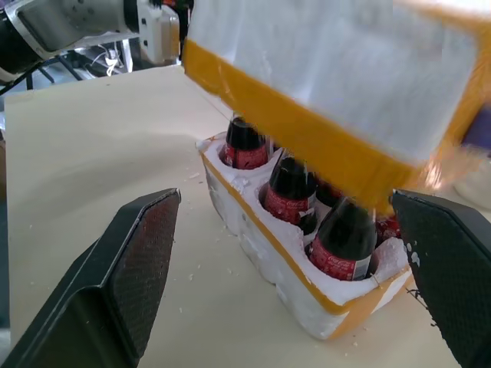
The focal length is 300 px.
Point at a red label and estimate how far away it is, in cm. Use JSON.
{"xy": [345, 270], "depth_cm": 24.2}
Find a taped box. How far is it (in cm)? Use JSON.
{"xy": [330, 307], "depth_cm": 22.9}
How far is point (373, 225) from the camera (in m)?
0.228
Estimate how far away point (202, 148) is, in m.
0.371
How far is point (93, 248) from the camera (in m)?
0.065
